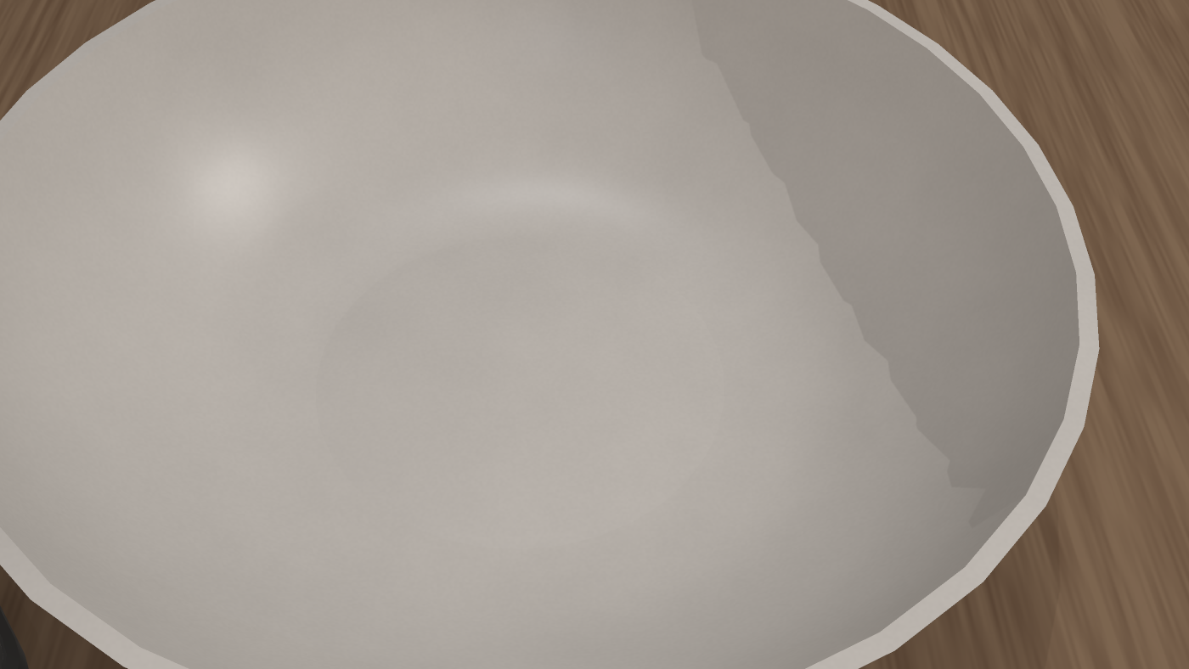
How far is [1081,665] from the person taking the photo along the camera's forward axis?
21.0 centimetres

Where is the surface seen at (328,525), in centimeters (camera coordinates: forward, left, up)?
(21.9, 4.7, -3.4)

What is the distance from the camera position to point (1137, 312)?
0.266m

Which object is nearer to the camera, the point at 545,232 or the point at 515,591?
the point at 515,591

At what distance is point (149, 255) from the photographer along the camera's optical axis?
0.793 ft

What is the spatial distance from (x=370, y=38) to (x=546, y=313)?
0.076m

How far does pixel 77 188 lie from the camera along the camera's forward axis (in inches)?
9.20

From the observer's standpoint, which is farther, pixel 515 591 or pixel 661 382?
pixel 661 382

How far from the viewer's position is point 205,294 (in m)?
0.246

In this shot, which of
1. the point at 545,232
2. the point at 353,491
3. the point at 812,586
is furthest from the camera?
the point at 545,232

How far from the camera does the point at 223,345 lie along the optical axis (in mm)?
242

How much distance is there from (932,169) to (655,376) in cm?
6.8

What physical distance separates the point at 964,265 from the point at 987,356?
0.076ft

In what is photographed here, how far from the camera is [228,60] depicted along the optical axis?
0.854ft

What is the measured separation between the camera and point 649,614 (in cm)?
20.4

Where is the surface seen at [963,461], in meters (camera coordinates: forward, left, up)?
(0.203, -0.060, -0.021)

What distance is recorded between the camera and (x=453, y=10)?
0.279 metres

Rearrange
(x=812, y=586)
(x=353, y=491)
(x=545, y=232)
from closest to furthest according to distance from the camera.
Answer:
(x=812, y=586) → (x=353, y=491) → (x=545, y=232)

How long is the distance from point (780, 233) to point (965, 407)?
6.5 centimetres

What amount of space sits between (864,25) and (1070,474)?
9.9cm

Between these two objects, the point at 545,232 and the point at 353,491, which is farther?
the point at 545,232

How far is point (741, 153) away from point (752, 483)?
81 millimetres

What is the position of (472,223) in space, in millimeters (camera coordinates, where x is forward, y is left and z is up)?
(272, 27, 24)
